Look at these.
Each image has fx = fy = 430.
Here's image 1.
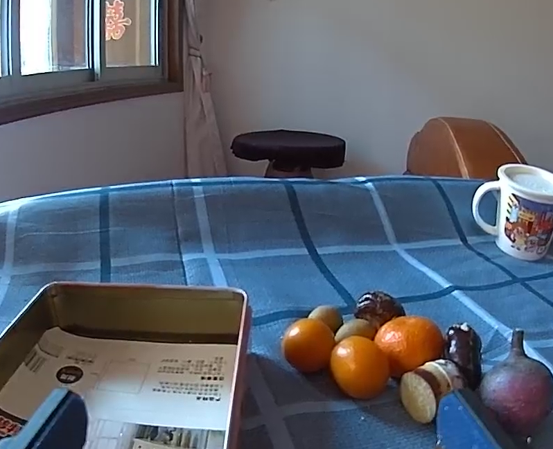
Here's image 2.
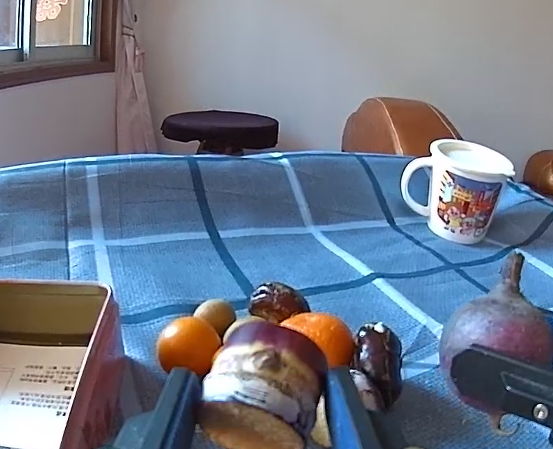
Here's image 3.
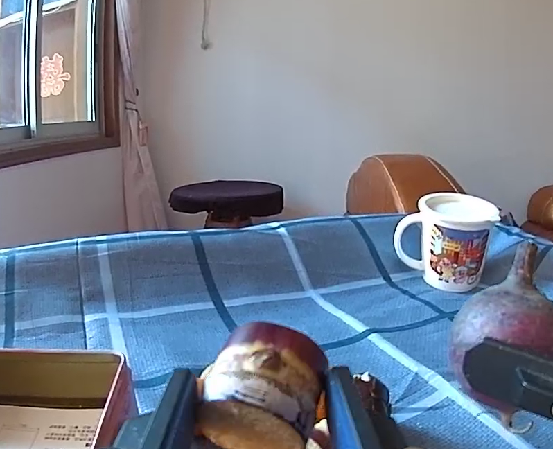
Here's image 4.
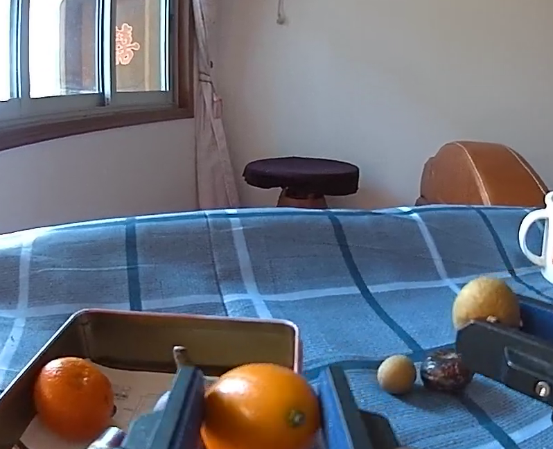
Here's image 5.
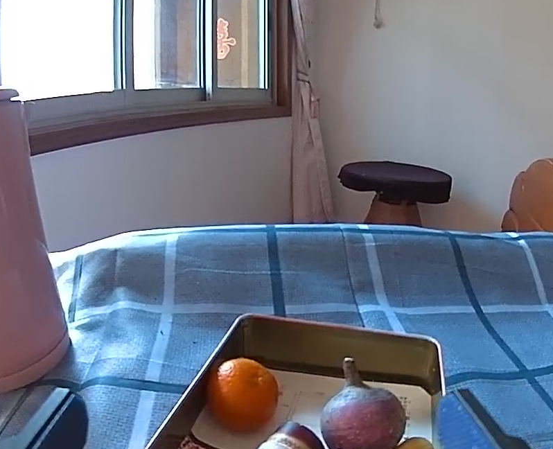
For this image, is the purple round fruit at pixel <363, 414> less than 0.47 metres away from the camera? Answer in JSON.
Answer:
{"value": true}
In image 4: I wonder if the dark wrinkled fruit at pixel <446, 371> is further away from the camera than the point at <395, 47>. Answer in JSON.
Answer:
{"value": false}
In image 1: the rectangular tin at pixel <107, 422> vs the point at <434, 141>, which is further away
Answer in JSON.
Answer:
{"value": "point at <434, 141>"}
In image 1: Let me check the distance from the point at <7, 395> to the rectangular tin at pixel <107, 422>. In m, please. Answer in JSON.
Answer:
{"value_m": 0.07}
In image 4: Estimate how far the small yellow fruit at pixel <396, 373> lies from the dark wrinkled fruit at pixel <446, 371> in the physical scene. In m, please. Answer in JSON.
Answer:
{"value_m": 0.03}
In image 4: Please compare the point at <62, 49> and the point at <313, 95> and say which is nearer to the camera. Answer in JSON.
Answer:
{"value": "point at <62, 49>"}
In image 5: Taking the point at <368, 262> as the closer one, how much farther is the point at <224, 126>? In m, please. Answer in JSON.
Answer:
{"value_m": 1.43}
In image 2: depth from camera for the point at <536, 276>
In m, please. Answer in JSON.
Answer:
{"value_m": 0.38}
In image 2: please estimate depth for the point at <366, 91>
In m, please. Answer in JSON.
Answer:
{"value_m": 2.38}
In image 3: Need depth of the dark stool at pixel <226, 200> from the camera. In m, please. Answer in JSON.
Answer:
{"value_m": 2.08}
